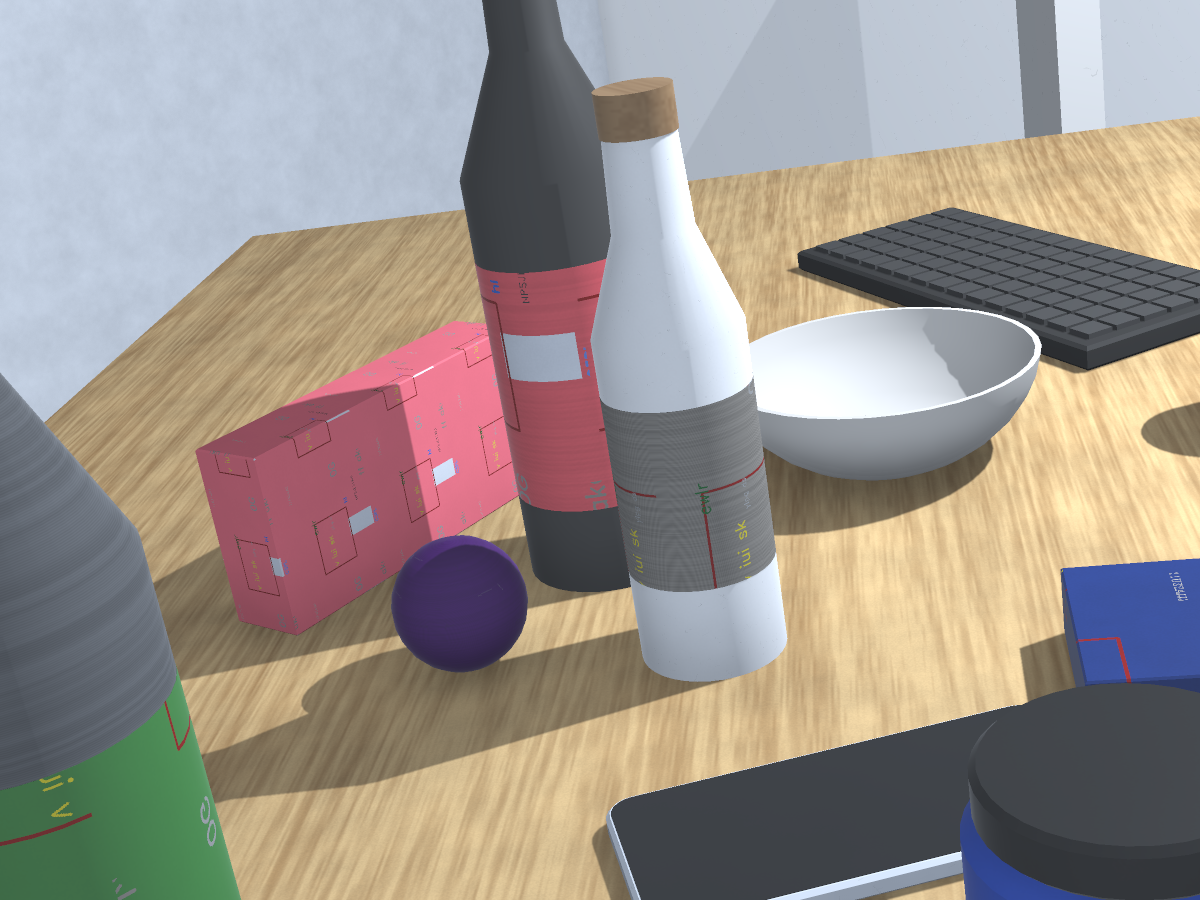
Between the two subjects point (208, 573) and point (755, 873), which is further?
point (208, 573)

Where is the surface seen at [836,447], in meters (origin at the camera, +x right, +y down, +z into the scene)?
(0.109, -0.001, 0.800)

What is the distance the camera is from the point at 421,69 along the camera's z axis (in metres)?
3.497

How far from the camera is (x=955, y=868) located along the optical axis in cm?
54.5

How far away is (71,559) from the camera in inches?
15.29

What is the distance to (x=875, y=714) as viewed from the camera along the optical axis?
2.113ft

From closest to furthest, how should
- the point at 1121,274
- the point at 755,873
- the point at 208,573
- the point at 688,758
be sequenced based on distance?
the point at 755,873 → the point at 688,758 → the point at 208,573 → the point at 1121,274

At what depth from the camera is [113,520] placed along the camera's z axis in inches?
16.00

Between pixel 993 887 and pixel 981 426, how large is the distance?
415 millimetres

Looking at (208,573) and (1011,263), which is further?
(1011,263)

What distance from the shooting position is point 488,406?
0.868 meters

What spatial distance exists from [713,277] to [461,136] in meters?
3.035

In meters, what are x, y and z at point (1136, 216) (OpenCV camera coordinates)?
(0.368, -0.160, 1.188)

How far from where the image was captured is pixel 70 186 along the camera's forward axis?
115.63 inches

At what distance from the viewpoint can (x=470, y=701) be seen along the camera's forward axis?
701 millimetres

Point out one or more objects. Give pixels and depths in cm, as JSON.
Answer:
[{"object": "bottle", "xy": [679, 409], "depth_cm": 64.4}, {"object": "ball", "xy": [459, 603], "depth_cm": 69.3}]

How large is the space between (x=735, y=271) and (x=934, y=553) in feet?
1.604

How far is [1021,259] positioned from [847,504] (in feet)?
1.083
